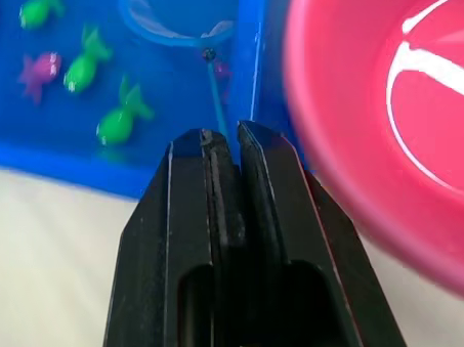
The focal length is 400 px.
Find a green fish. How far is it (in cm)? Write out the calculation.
Location: (116, 126)
Endpoints: (113, 145), (141, 92)
Apparent size = sqrt((141 - 113)^2 + (145 - 92)^2) = 60 px
Physical size ≈ 3.1 cm
Distance = focal length * physical size / apparent size = 400 * 3.1 / 60 = 20.7 cm
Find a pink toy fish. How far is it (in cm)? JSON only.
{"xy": [38, 74], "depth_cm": 24.0}
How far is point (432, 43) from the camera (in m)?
0.143
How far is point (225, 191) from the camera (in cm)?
6.7
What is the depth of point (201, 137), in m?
0.081
